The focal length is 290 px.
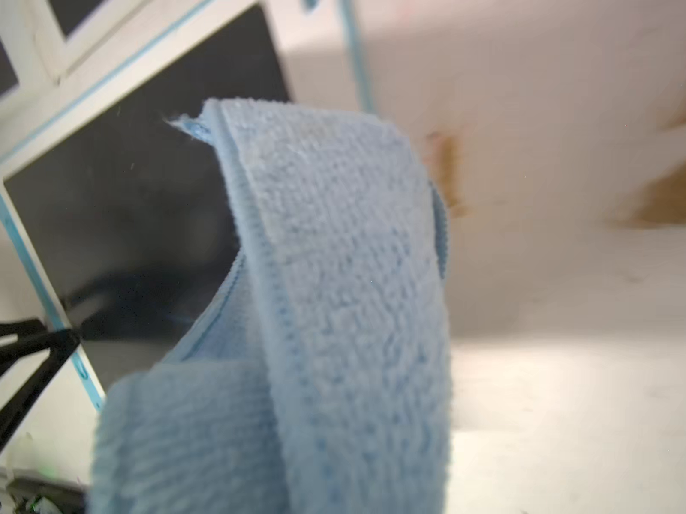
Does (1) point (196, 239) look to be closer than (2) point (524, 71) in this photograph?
No

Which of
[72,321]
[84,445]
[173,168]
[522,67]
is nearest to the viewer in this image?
[522,67]

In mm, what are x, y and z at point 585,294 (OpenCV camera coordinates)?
(88, 13, 100)

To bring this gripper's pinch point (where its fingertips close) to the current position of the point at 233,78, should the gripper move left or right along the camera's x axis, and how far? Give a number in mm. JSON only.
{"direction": "left", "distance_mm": 52}

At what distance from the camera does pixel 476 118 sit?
0.098 m

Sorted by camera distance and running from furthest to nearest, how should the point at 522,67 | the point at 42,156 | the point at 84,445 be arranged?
the point at 84,445, the point at 42,156, the point at 522,67

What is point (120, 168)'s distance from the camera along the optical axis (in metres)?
0.166

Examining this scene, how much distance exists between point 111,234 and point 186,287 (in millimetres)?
59

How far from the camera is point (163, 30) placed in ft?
0.437

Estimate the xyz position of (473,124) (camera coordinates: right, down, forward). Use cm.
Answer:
(4.6, -4.4, 9.9)

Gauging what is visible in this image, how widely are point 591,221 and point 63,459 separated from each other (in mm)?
478

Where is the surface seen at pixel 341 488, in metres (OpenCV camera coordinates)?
(0.000, 0.031, 0.041)

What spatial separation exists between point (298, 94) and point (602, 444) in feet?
0.591

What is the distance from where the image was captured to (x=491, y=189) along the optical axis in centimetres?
10.2

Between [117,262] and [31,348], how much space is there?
85mm

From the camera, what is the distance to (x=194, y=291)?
0.171 m

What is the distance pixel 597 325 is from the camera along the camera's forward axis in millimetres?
101

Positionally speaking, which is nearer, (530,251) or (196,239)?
(530,251)

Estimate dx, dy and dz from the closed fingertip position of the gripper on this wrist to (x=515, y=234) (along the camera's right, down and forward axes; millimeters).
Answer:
(58, -58, 8)

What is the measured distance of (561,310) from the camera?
0.342 feet

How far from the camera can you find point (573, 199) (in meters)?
0.094

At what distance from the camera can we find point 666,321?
0.306 feet

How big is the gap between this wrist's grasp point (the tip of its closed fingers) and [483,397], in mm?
64

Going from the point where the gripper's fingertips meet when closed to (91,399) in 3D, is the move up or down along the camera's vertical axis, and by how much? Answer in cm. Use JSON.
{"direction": "down", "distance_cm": 6.1}

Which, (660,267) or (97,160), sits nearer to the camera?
(660,267)

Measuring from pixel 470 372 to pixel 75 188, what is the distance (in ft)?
0.796

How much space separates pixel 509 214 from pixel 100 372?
29.8 centimetres
